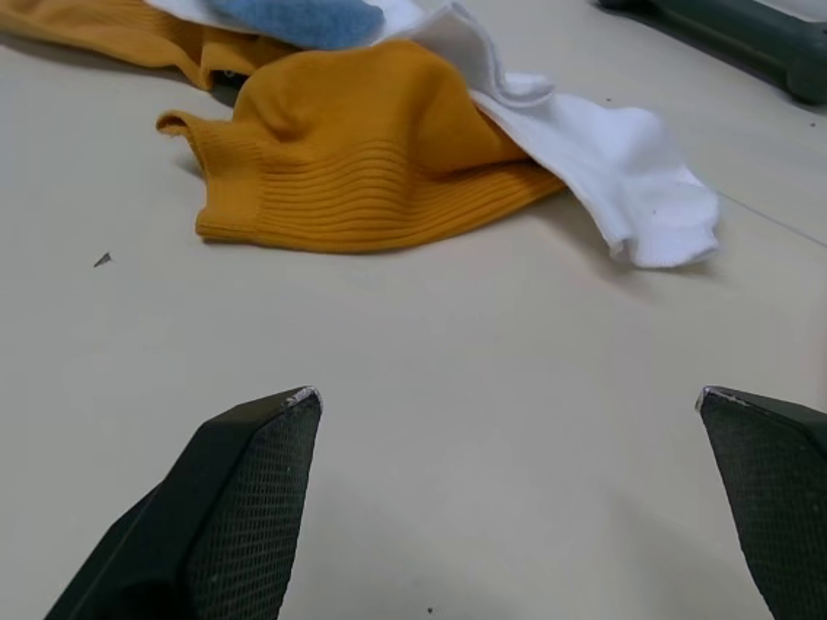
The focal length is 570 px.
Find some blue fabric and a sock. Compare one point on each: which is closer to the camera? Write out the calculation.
Blue fabric: pixel (302, 22), depth ≈ 23.4 cm
Sock: pixel (380, 159), depth ≈ 20.2 cm
Comparison: 20.2 < 23.4
Answer: sock
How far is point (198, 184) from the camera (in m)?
0.204
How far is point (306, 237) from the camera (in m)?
0.194
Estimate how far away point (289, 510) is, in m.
0.086
